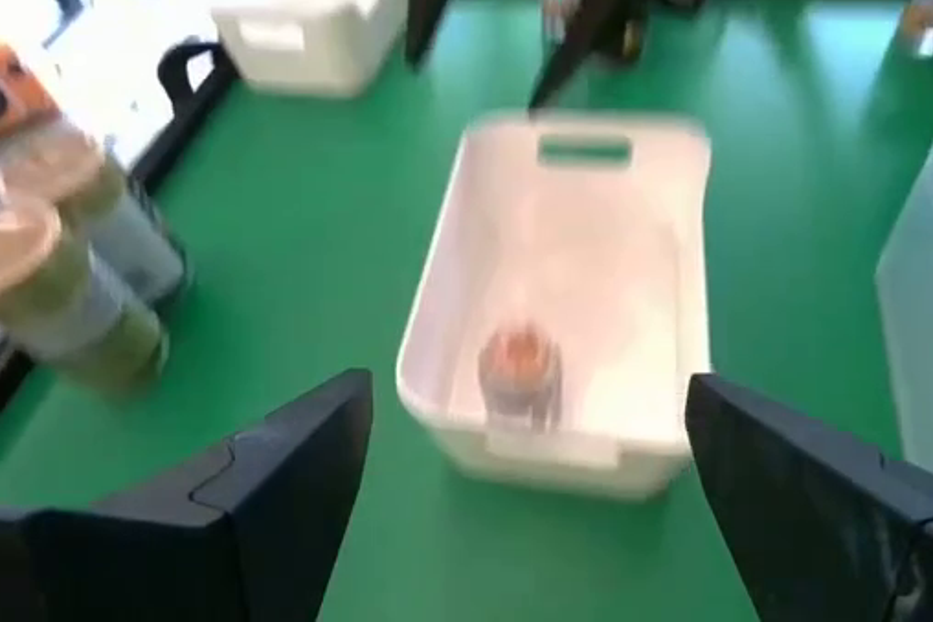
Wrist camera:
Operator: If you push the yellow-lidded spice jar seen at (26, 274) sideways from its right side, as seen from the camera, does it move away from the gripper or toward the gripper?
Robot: Away from the gripper.
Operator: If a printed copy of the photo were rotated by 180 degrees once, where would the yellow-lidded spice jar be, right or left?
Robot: Right.
